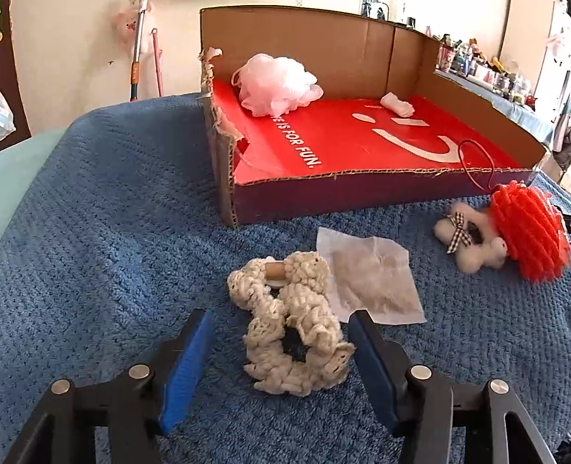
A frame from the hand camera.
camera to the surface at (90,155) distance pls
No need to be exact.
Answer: Approximately 237 millimetres.
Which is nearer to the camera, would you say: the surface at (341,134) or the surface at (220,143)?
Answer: The surface at (220,143).
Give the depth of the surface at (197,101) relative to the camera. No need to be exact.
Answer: Approximately 360 millimetres.
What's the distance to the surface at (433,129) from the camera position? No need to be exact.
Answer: Approximately 369 millimetres.
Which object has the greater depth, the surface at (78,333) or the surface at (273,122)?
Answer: The surface at (273,122).
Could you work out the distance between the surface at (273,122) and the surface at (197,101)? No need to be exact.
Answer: Approximately 141 millimetres.
